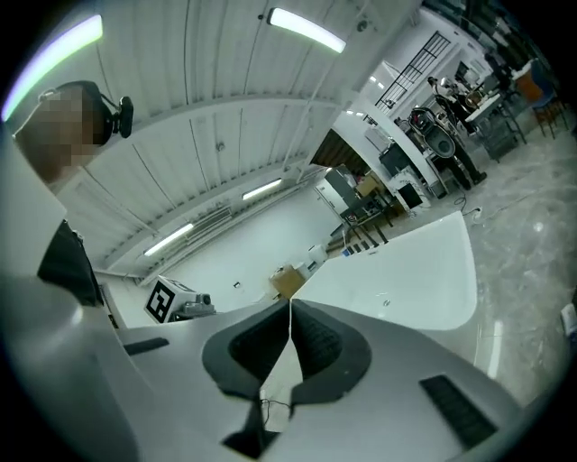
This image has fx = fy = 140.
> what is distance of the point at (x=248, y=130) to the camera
182.2cm.
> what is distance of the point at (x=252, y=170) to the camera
284.3cm.
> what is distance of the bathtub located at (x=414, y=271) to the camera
51.4cm.
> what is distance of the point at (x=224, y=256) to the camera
356.5cm.
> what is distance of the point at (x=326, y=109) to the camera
232.2cm.
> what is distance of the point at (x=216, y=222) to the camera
313.3cm.
